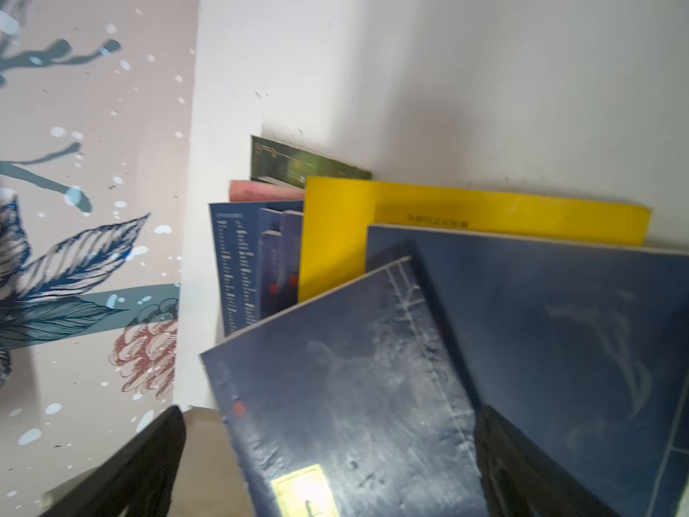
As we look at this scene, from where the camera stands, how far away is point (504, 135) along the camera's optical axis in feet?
0.50

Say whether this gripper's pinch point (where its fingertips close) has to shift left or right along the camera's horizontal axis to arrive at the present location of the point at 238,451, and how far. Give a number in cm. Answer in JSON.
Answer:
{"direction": "left", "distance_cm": 5.3}

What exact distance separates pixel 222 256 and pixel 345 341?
0.561 feet

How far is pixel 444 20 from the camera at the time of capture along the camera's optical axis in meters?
0.17

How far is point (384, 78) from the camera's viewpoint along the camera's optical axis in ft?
0.65

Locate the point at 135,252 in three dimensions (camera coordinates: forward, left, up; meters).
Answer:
(0.513, 0.386, 0.010)

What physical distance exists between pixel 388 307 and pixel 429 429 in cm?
5.5

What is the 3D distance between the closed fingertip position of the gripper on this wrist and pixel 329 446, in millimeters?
63

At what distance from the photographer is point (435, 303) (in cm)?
13.5

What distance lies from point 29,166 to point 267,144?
0.38 meters

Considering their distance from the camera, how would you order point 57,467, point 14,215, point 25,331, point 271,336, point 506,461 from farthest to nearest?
1. point 57,467
2. point 25,331
3. point 14,215
4. point 271,336
5. point 506,461

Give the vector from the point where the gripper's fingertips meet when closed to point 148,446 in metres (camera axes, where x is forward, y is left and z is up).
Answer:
(-0.022, 0.047, 0.004)

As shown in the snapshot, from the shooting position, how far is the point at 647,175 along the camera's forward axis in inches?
4.75

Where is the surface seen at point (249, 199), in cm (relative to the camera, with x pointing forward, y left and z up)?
(24.2, 8.1, 4.7)

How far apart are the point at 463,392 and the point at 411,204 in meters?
0.08

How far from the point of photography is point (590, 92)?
129 mm

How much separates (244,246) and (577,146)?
0.721 ft

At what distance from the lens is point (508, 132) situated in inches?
5.95

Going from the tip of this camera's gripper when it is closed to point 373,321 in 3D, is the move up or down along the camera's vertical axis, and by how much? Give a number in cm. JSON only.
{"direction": "up", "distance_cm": 2.3}

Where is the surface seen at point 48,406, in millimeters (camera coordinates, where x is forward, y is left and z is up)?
(528, 570, -264)

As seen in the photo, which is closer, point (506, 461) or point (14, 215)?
point (506, 461)

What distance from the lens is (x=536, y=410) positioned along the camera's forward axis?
0.13 metres

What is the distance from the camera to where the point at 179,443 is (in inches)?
3.61

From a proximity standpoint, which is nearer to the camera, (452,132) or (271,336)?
(271,336)

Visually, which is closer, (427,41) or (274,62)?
(427,41)

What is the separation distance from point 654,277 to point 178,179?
0.59 meters

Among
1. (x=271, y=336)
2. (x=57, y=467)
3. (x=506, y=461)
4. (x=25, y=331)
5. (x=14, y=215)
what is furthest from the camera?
(x=57, y=467)
